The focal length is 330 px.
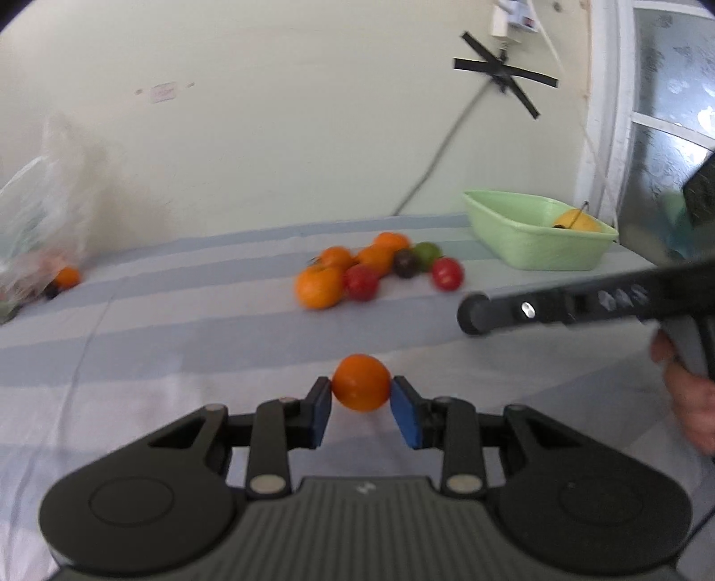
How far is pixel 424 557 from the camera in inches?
1.55

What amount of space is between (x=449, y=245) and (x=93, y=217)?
487 millimetres

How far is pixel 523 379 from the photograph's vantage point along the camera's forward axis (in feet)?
0.635

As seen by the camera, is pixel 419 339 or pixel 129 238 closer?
pixel 419 339

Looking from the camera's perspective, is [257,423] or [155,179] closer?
[257,423]

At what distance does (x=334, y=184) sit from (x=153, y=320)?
314 millimetres

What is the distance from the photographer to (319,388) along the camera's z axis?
13.2 cm

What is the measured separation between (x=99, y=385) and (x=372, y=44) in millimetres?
488

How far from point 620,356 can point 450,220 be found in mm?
332

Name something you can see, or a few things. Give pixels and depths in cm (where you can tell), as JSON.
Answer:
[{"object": "taped cable", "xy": [442, 148]}, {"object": "small orange fruit", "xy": [361, 382], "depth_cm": 14.4}, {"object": "clear plastic bag", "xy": [40, 215]}, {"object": "light green basin", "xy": [536, 239], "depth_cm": 29.4}]

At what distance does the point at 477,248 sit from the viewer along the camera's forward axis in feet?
1.225

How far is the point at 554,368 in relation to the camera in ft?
0.659

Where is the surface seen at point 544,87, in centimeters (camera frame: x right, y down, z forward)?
(31.7, -39.3, 43.6)

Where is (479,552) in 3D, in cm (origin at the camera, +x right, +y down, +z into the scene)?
(1.8, 3.8, 4.0)

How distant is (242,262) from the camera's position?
33.5 cm

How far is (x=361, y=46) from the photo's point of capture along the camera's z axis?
0.348 metres

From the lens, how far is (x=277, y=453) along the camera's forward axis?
0.071m

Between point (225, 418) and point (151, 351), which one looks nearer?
point (225, 418)
